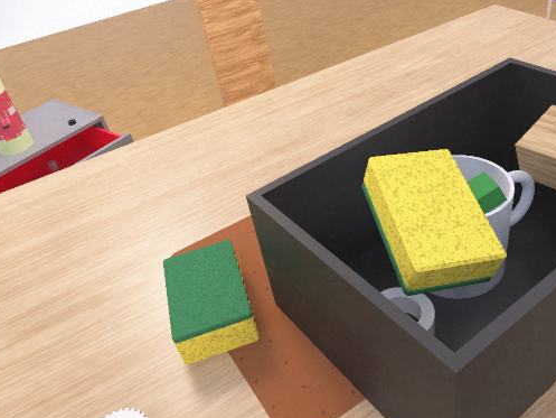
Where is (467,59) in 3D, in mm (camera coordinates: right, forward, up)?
(287, 767, 226)

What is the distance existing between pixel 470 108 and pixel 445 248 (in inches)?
8.62

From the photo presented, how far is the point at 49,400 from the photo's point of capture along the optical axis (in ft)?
1.397

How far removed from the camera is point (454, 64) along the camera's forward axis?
762 mm

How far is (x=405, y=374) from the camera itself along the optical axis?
0.956 ft

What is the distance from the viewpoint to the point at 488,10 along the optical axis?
0.907 m

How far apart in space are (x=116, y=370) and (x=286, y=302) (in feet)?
0.485

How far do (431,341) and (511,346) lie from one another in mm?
49

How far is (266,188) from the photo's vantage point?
0.387 metres

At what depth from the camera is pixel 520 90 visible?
482 mm

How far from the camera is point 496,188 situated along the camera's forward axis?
14.64 inches

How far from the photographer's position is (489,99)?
484mm

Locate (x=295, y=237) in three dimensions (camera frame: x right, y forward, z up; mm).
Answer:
(12, 338, -18)

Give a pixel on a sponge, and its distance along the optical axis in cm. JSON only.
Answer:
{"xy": [208, 303], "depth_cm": 42.6}
